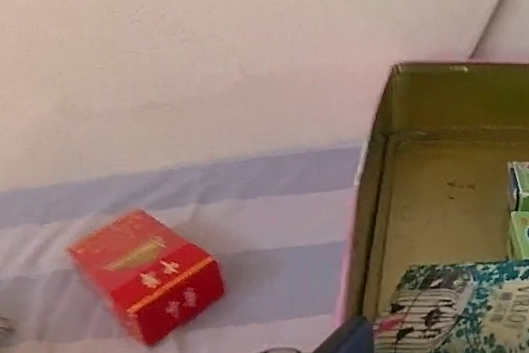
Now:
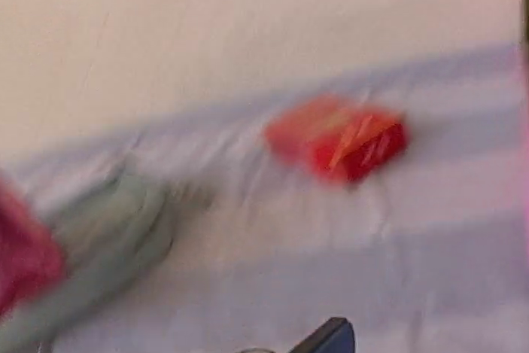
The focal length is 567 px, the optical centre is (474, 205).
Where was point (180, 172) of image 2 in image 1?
out of view
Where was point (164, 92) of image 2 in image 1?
out of view
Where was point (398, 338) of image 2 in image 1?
out of view
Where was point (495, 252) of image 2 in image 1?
out of view
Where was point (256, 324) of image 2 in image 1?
out of view
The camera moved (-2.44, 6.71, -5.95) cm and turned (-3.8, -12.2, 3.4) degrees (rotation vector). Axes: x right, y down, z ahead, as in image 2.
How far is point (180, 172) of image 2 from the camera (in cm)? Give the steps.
Same point in image 1: out of view, so can't triangulate
Estimated depth ≈ 36.3 cm
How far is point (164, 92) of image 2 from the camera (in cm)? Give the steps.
Same point in image 1: out of view, so can't triangulate
Estimated depth ≈ 43.7 cm
